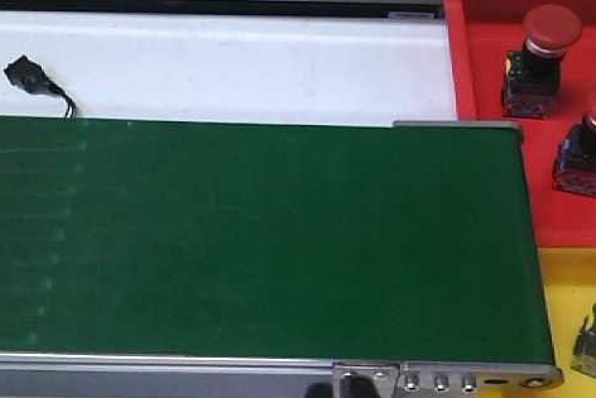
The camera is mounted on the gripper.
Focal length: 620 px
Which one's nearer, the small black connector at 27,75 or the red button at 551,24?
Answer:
the red button
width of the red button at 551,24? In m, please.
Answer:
0.036 m
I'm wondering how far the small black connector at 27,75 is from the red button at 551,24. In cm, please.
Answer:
37.4 cm
